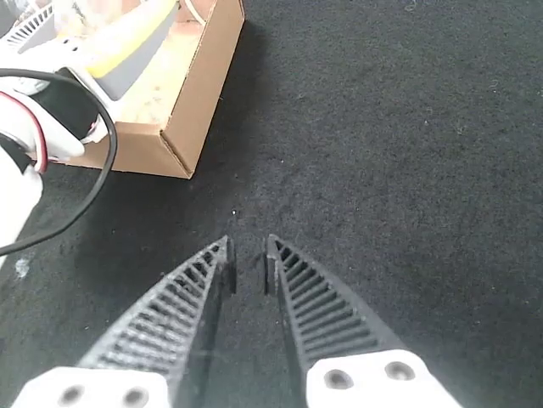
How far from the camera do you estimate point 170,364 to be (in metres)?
0.088

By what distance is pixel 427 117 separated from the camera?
0.224m

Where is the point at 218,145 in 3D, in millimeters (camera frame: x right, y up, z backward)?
(-31, 34, -246)

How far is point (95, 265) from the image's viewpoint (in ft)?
0.742

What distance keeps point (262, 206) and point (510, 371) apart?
0.455 ft

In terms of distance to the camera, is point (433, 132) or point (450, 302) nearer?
point (450, 302)

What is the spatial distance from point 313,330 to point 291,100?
182 millimetres

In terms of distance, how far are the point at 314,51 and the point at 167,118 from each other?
0.395ft

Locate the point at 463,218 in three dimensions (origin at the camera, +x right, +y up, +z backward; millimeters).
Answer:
(99, -9, -194)

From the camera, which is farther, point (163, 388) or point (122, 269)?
point (122, 269)

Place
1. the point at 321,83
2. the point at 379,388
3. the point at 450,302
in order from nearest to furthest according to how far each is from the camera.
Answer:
1. the point at 379,388
2. the point at 450,302
3. the point at 321,83

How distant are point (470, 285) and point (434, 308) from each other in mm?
20

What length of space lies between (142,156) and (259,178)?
6.8 cm

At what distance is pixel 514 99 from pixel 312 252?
0.143m

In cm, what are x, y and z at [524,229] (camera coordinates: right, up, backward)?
(12.5, -1.4, -18.6)

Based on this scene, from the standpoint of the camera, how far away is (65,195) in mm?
254

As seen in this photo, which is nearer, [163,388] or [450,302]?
[163,388]

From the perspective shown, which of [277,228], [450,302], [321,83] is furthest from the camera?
[321,83]

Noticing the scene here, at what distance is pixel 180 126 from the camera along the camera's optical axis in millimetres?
214

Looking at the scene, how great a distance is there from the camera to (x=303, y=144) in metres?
0.234

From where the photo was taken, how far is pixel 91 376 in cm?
7.8

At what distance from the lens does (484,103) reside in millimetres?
221

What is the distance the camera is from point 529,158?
7.92 inches
